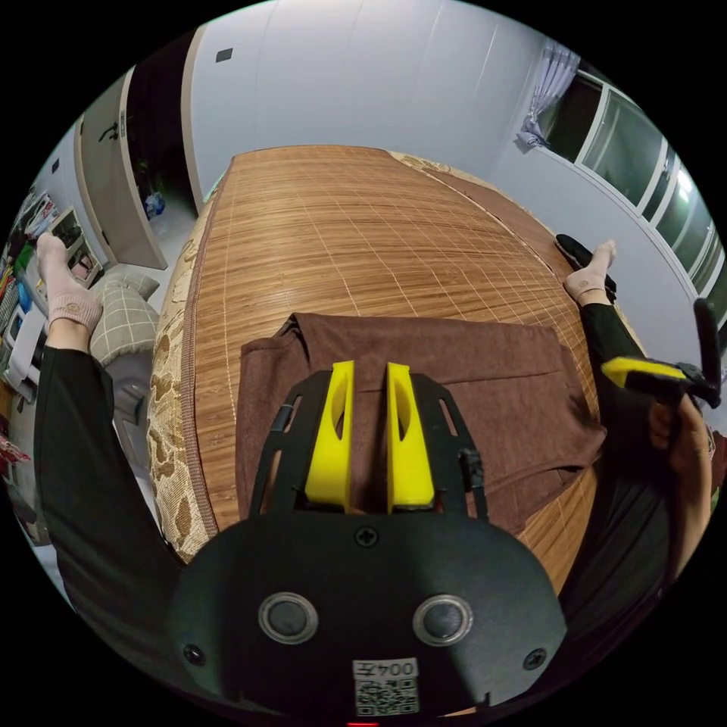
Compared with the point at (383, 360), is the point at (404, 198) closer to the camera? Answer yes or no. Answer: no
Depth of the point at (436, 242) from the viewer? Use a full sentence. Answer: Looking through the camera, the point at (436, 242) is about 37 cm away.
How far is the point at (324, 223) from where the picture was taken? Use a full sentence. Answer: From the lens, the point at (324, 223) is about 33 cm away.
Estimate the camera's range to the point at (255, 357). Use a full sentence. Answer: The image puts the point at (255, 357) at a depth of 17 cm.
